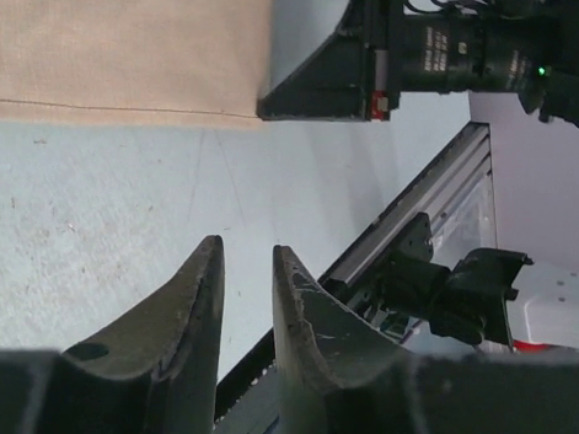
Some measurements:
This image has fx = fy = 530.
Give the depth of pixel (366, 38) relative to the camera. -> About 0.360 metres from the camera.
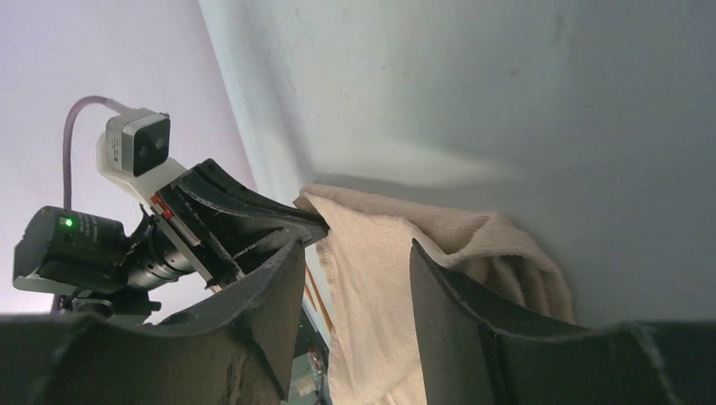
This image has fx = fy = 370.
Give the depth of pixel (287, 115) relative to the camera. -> About 0.323 metres from the camera.
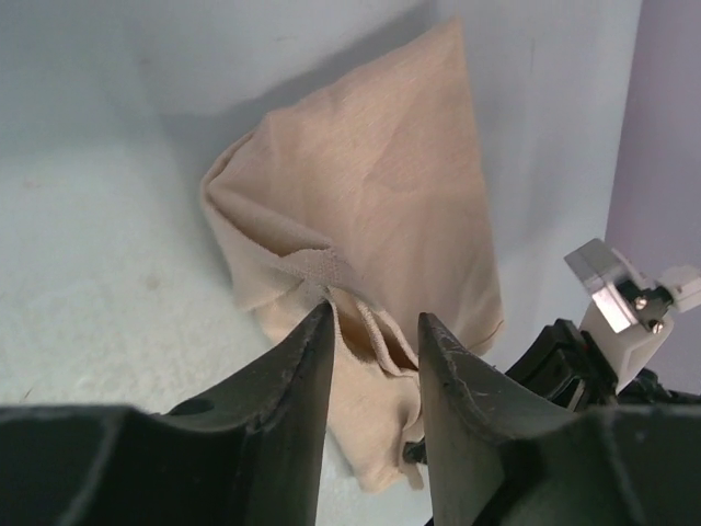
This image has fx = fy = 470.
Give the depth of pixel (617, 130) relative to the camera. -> About 0.532 metres from the camera.
